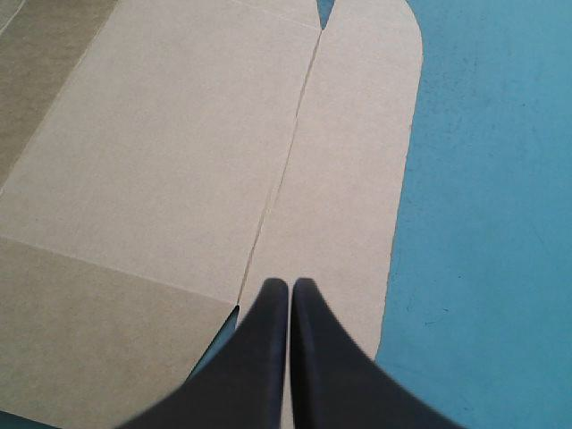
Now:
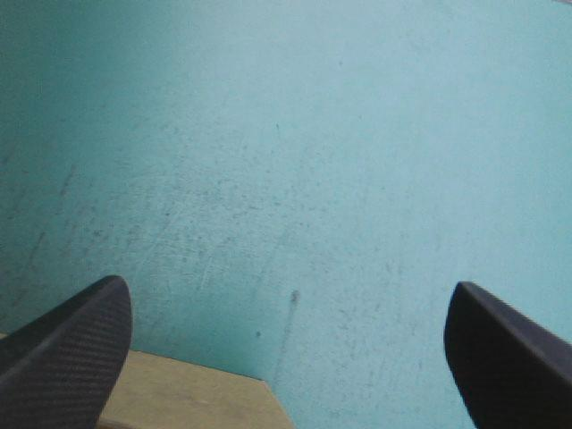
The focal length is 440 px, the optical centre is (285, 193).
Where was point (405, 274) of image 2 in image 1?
[480, 65]
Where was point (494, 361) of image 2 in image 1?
on the gripper
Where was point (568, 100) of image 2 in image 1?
out of view
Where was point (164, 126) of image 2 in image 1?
out of view
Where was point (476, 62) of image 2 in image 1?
out of view
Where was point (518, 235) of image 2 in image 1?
out of view
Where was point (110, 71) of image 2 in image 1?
out of view
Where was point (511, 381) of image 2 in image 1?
on the gripper
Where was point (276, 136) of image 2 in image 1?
out of view
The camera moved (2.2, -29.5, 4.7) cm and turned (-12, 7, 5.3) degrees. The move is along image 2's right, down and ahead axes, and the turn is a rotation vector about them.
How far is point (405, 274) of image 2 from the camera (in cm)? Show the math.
Same point in image 1: (480, 65)
Lens distortion: small
With the camera's turn undone = (480, 65) rotated by (12, -7, -5.3) degrees = (416, -51)
Parallax in y = -51 - 274 = -325 px
Pixels from centre = -51 - 193 = -244 px
Depth = (focal length * move down - pixels from centre * move ahead) / parallax = (440 * (-29.5) - (-244) * 4.7) / (-325) = (-12980 - (-1146.8)) / (-325) = -11833.2 / (-325) = 36.4 cm
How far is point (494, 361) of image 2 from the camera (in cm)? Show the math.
Same point in image 1: it moves with the camera, so can't triangulate
Estimated depth ~ 9.8 cm
